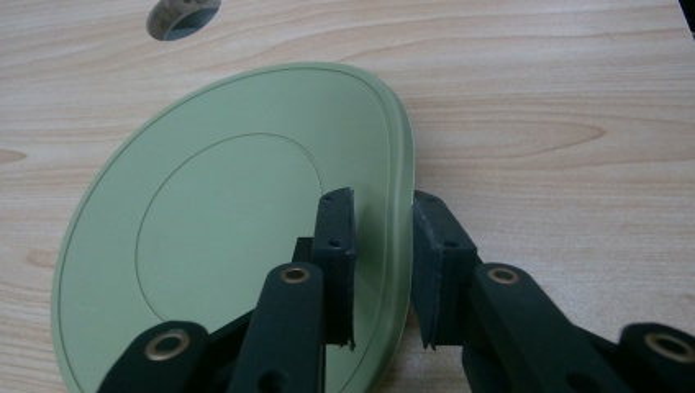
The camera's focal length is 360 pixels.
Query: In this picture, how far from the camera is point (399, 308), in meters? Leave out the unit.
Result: 0.089
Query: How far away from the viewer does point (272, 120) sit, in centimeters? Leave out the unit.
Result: 16.1
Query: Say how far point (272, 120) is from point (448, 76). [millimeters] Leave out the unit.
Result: 81
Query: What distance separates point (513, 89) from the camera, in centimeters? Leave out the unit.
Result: 14.9
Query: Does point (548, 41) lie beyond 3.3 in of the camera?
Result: Yes
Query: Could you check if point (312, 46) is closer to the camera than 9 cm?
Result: No
